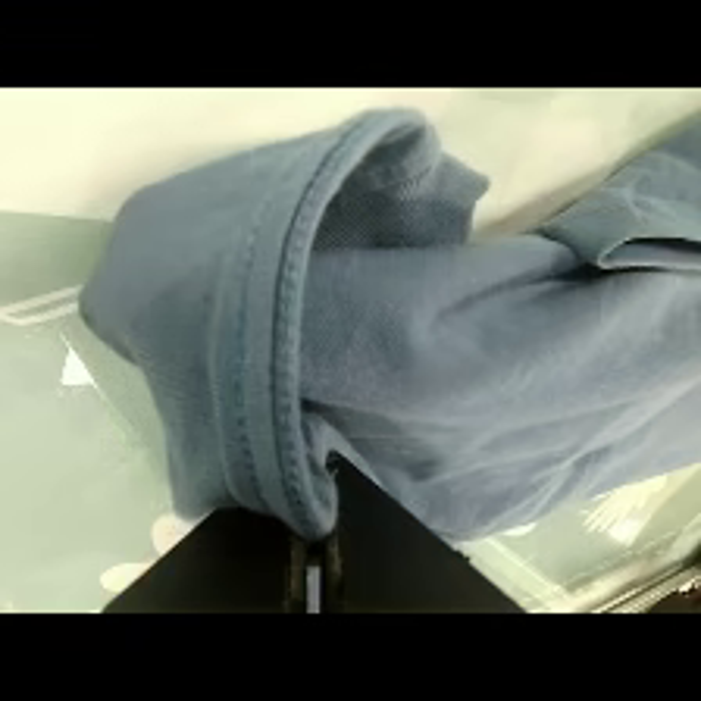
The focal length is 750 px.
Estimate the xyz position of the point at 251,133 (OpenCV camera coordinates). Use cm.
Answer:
(-1.5, -4.7, 15.5)

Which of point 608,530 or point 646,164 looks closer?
point 646,164

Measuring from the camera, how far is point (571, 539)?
45.2cm

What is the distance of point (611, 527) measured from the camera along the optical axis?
0.488 metres

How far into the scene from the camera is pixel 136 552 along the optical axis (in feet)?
0.708

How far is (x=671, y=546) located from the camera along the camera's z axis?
62.6 centimetres

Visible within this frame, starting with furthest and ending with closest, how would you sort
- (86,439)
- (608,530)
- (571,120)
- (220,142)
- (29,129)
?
(608,530)
(571,120)
(86,439)
(220,142)
(29,129)

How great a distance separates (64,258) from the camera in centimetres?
14.8

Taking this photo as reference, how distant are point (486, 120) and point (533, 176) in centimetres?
3.4

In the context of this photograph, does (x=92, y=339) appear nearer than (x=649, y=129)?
Yes

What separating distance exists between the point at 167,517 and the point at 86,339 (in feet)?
0.238

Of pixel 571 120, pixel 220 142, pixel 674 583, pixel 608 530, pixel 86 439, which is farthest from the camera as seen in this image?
pixel 674 583

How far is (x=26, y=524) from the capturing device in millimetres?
185

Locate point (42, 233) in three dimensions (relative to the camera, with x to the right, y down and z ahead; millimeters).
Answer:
(-54, -24, 142)

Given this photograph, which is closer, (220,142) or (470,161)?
(220,142)

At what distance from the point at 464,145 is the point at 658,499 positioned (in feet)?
1.317

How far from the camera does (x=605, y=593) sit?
0.588m

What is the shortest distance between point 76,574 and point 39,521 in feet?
0.091

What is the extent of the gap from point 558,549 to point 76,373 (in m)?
0.360

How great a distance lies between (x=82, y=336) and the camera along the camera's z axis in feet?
0.529

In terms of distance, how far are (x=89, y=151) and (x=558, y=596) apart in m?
0.468

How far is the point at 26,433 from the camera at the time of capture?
16.8 centimetres

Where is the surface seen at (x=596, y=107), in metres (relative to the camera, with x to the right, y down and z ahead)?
(0.078, -0.074, 0.218)
